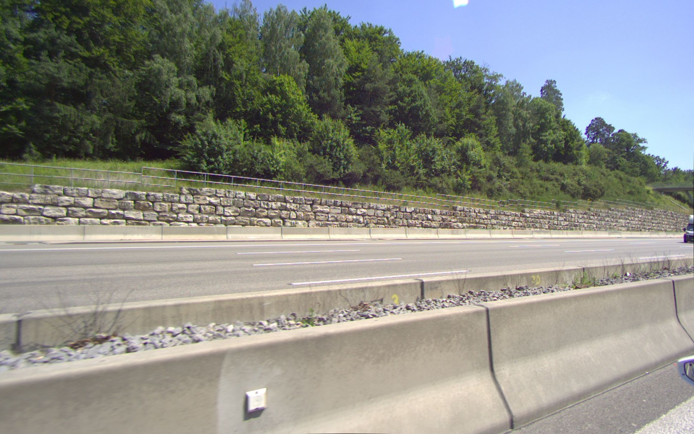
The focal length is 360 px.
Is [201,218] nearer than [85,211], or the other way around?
[85,211]

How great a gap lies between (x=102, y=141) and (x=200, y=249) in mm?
21366

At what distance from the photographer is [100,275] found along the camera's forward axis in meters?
8.43

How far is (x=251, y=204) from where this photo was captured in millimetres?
26580

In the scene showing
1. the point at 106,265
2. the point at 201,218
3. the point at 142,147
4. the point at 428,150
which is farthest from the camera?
the point at 428,150

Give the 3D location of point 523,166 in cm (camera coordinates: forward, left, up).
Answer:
(5503, -2693, 783)

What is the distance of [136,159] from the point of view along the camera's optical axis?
32.5 metres

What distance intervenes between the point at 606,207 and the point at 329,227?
53460 mm

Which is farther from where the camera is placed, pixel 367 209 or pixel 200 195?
pixel 367 209

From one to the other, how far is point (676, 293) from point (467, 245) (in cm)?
1669

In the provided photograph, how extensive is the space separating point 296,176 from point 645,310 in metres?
30.2

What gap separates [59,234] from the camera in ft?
57.9

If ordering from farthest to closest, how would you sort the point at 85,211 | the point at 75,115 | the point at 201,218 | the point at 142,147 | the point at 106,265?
the point at 142,147
the point at 75,115
the point at 201,218
the point at 85,211
the point at 106,265

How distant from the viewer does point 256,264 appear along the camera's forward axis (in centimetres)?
1070

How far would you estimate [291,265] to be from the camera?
10.9m

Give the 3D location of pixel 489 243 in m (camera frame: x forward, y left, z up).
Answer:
(22.50, -8.86, -1.48)

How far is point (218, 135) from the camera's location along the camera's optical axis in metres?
29.0

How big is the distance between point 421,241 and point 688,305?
716 inches

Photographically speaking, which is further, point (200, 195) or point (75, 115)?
point (75, 115)

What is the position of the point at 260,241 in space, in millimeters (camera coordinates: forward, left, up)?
(19929, 5017, -1163)

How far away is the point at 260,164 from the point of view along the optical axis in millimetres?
30410

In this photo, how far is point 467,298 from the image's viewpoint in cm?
399

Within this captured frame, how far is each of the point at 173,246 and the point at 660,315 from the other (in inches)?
640
